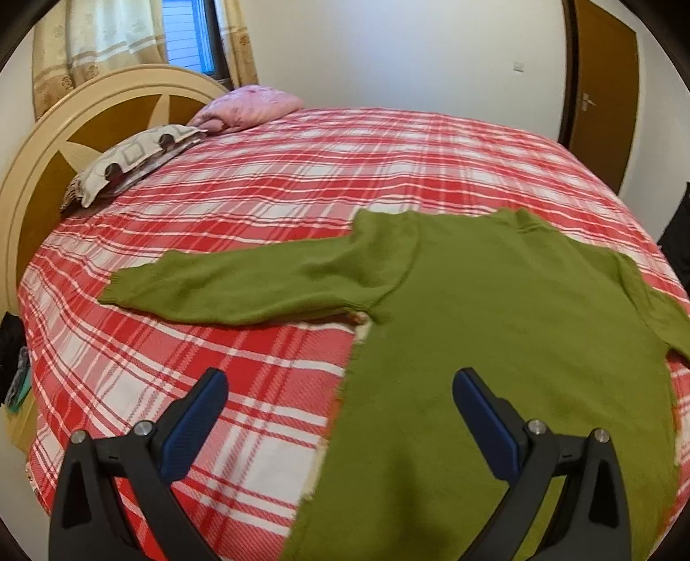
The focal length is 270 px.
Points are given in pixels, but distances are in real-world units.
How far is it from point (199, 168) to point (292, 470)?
2.514 ft

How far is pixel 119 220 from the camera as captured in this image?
1.542 feet

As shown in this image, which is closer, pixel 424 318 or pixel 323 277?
pixel 424 318

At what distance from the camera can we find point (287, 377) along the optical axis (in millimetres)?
194

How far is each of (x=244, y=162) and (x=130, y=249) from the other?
0.363m

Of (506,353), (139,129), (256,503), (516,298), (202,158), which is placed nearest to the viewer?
(256,503)

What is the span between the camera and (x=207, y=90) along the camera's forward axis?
118.2cm

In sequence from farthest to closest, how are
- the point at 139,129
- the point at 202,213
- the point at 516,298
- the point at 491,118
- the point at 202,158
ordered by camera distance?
the point at 491,118
the point at 139,129
the point at 202,158
the point at 202,213
the point at 516,298

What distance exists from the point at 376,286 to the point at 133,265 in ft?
1.213

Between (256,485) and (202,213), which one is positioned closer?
(256,485)

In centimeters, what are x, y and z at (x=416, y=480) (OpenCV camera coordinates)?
(4.5, 12.3, 13.0)

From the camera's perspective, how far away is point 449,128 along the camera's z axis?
0.813 meters

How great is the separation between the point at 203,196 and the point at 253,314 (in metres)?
0.385

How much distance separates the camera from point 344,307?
22.3 centimetres

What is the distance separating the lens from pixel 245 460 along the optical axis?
0.143m

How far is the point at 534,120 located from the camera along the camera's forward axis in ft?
4.982

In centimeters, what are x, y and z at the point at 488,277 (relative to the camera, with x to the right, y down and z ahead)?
(14.8, -0.4, 25.1)

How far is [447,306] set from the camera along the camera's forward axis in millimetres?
227

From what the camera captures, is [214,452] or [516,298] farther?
[516,298]

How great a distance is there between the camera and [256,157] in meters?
0.624

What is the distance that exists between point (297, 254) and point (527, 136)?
1.122 metres

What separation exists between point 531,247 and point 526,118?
218.0 cm

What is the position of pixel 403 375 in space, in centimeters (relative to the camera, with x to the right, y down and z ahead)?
(4.2, 6.8, 18.3)
